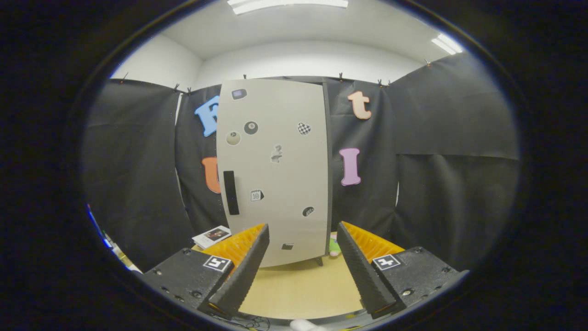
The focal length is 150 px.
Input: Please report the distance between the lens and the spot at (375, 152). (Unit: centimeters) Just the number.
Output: 108.6
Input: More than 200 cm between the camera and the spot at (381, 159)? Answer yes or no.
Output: No
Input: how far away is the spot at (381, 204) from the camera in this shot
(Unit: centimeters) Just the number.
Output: 109.2
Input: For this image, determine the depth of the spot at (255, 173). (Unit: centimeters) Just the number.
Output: 46.3
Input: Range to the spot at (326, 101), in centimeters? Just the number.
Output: 51.4
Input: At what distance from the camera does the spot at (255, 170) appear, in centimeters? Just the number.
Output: 46.3
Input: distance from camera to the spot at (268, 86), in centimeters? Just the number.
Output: 44.1
